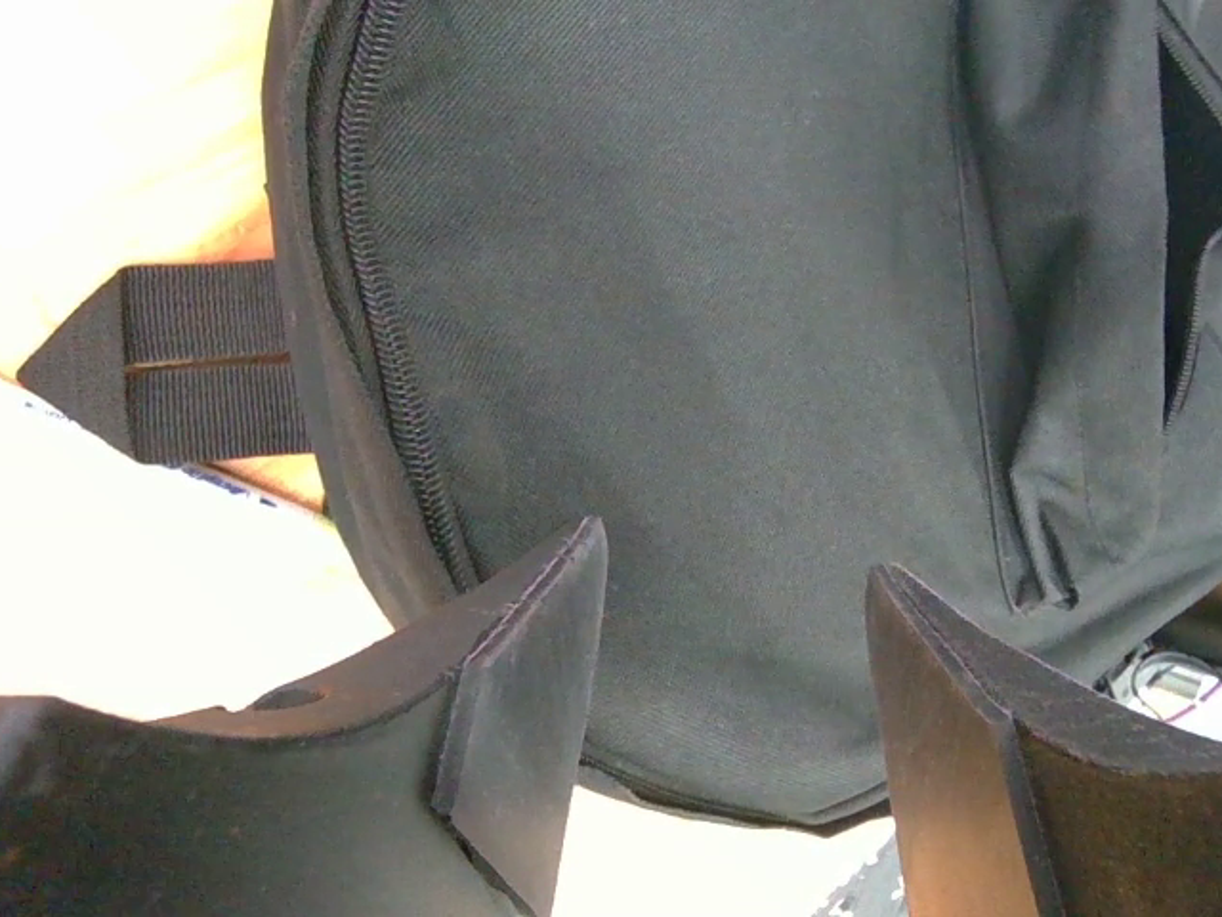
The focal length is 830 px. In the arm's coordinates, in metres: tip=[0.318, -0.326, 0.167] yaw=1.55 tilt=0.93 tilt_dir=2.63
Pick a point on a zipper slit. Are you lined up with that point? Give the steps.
Zipper slit: pixel (407, 405)
Spot straight below the gripper: (618, 530)
Offset right in the picture ≈ -0.048 m
Offset up in the picture ≈ 0.029 m
Picture right, in the arm's axes = (cos(yaw), sin(yaw)) = (cos(1.55), sin(1.55)) = (0.021, 1.000)
Picture up, in the arm's axes = (-sin(yaw), cos(yaw)) = (-1.000, 0.021)
Move = offset right * picture right + offset up * picture up = -0.048 * (0.021, 1.000) + 0.029 * (-1.000, 0.021) = (-0.030, -0.047) m
Goal = tip + move = (0.318, -0.326) + (-0.030, -0.047) = (0.288, -0.373) m
Distance to move = sqrt((-0.030)^2 + (-0.047)^2) = 0.056 m
Lined up (within 0.02 m)? 0.056 >= 0.02, so no
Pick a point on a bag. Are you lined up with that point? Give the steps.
Bag: pixel (772, 281)
Spot straight below the gripper: (618, 530)
Offset right in the picture ≈ 0.047 m
Offset up in the picture ≈ 0.061 m
Picture right, in the arm's axes = (cos(yaw), sin(yaw)) = (cos(1.55), sin(1.55)) = (0.021, 1.000)
Picture up, in the arm's axes = (-sin(yaw), cos(yaw)) = (-1.000, 0.021)
Move = offset right * picture right + offset up * picture up = 0.047 * (0.021, 1.000) + 0.061 * (-1.000, 0.021) = (-0.060, 0.048) m
Goal = tip + move = (0.318, -0.326) + (-0.060, 0.048) = (0.258, -0.278) m
Distance to move = sqrt((-0.060)^2 + 0.048^2) = 0.077 m
Lined up (within 0.02 m)? 0.077 >= 0.02, so no
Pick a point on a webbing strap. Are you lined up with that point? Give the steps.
Webbing strap: pixel (165, 367)
Spot straight below the gripper: (618, 530)
Offset right in the picture ≈ -0.091 m
Offset up in the picture ≈ 0.037 m
Picture right, in the arm's axes = (cos(yaw), sin(yaw)) = (cos(1.55), sin(1.55)) = (0.021, 1.000)
Picture up, in the arm's axes = (-sin(yaw), cos(yaw)) = (-1.000, 0.021)
Move = offset right * picture right + offset up * picture up = -0.091 * (0.021, 1.000) + 0.037 * (-1.000, 0.021) = (-0.039, -0.090) m
Goal = tip + move = (0.318, -0.326) + (-0.039, -0.090) = (0.279, -0.416) m
Distance to move = sqrt((-0.039)^2 + (-0.090)^2) = 0.098 m
Lined up (within 0.02 m)? 0.098 >= 0.02, so no
